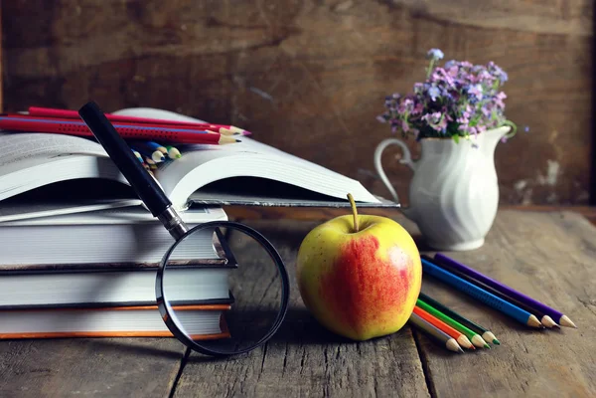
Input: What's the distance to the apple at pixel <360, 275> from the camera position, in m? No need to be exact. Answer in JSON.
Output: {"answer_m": 0.58}
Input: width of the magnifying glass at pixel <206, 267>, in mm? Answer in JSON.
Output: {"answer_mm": 72}
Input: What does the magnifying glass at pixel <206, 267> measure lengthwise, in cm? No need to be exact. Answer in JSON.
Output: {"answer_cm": 18}
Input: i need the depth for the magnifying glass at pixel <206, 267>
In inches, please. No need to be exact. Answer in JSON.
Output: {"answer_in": 23}
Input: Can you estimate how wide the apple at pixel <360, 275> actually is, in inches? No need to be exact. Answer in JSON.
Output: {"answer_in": 3}
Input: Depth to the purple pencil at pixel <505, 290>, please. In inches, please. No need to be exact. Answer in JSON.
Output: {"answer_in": 26}
